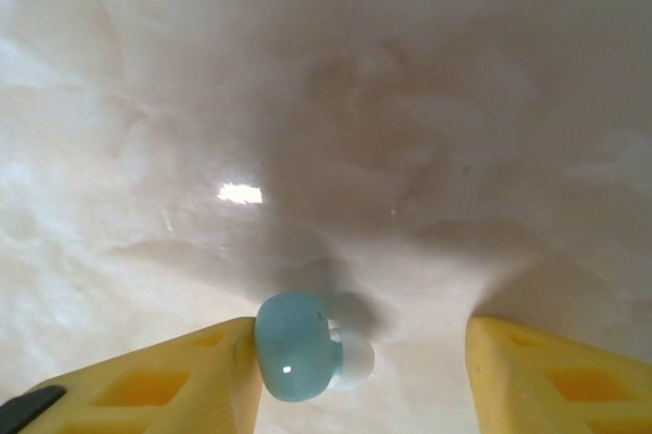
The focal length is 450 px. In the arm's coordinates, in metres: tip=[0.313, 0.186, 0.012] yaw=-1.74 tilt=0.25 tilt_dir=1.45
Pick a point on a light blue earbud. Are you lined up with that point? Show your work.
Light blue earbud: pixel (302, 361)
Where the gripper would land: (371, 329)
Error right in the image ≈ -0.011 m
Error up in the image ≈ 0.002 m
Image right, in the arm's axes = (cos(yaw), sin(yaw)) = (cos(-1.74), sin(-1.74)) = (-0.168, -0.986)
Image up, in the arm's axes = (-sin(yaw), cos(yaw)) = (0.986, -0.168)
Move = error right × image right + error up × image up = -0.011 × (-0.168, -0.986) + 0.002 × (0.986, -0.168) = (0.004, 0.011) m
New position = tip + move = (0.313, 0.186) + (0.004, 0.011) = (0.317, 0.197) m
Length of the move = √(0.004² + 0.011²) = 0.012 m
Lined up (within 0.02 m)? 0.012 < 0.02, so yes
